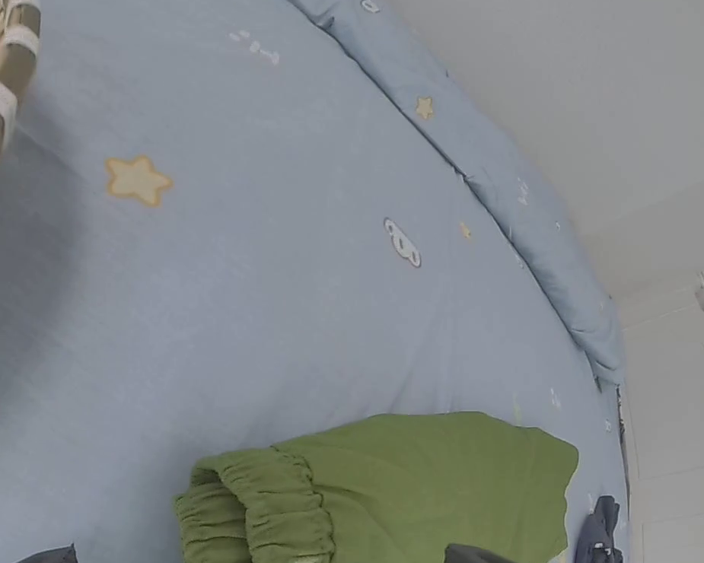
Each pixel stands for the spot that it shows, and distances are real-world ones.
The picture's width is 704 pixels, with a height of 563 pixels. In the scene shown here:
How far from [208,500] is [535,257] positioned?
75.4cm

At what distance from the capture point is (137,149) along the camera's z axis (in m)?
0.187

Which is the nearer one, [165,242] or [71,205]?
[71,205]

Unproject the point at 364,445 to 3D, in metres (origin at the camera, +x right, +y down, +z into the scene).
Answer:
(0.007, 0.067, 0.155)

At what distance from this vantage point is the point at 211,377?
163 millimetres

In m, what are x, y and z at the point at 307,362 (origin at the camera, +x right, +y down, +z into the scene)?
(-0.024, 0.044, 0.212)

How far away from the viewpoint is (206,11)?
1.027 ft

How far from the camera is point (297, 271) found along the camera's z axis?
239 mm

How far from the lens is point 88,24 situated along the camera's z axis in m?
0.202

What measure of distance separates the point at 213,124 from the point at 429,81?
44.5cm

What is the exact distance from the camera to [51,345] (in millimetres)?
116

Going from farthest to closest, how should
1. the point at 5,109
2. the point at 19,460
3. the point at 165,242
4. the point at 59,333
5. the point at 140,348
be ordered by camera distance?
the point at 165,242 > the point at 140,348 > the point at 59,333 > the point at 19,460 > the point at 5,109

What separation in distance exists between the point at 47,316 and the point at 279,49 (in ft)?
1.175

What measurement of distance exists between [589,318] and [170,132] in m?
0.906

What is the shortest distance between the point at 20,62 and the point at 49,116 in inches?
4.26

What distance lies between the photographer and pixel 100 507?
104 mm

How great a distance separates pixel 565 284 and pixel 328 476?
0.798m

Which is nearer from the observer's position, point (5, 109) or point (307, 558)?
point (5, 109)

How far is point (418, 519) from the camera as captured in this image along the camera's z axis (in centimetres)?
15.0

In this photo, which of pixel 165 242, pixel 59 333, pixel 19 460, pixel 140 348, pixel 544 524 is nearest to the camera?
pixel 19 460

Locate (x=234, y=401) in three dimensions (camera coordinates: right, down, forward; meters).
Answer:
(-0.052, 0.054, 0.166)

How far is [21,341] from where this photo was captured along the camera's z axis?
0.108 meters

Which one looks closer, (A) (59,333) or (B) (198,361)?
(A) (59,333)
